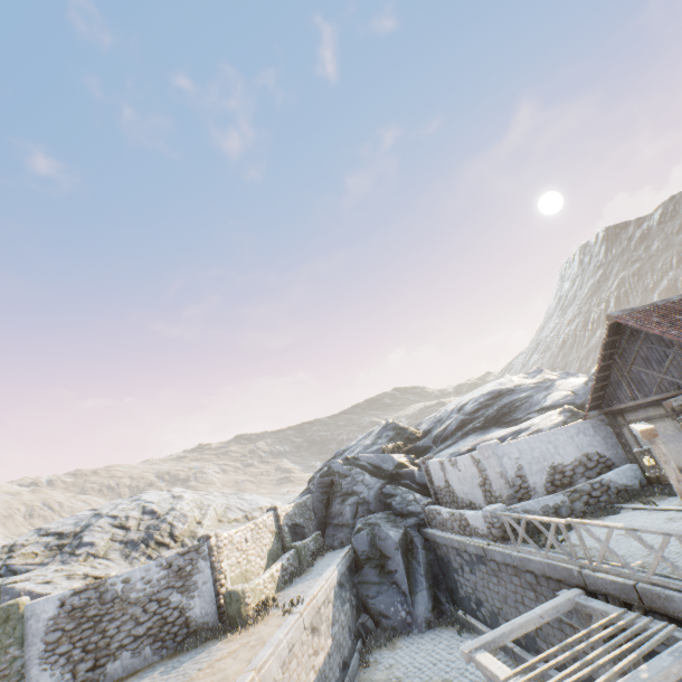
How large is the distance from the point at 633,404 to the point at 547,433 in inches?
117

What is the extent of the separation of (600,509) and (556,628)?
4488mm

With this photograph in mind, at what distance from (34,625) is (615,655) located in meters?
15.8

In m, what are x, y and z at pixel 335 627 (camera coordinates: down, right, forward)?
(11.19, -0.18, 13.82)

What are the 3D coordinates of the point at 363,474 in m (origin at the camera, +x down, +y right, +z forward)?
(8.36, 1.43, 22.04)

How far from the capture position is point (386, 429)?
29.9 m

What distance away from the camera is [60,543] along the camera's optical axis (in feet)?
63.5

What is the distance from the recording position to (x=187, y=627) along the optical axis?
12560 mm

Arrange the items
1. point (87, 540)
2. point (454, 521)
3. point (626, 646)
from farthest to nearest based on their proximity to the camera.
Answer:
point (87, 540)
point (454, 521)
point (626, 646)

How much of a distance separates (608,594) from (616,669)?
2.95 metres

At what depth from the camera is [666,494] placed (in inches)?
458

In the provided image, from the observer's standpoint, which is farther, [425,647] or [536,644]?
[425,647]

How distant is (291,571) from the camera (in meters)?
17.1

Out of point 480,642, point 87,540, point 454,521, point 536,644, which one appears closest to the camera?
point 480,642

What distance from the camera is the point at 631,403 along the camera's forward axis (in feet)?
41.1

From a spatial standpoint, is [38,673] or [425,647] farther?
[425,647]

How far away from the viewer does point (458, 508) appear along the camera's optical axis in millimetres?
16610

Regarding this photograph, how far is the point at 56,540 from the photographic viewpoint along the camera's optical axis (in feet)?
65.3

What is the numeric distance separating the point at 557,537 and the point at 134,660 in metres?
14.1

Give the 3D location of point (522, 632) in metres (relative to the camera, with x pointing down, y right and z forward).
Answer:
(6.35, 3.94, 7.70)

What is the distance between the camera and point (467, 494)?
1562cm

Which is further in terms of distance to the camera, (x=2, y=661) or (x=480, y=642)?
(x=2, y=661)

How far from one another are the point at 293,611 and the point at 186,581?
13.8ft
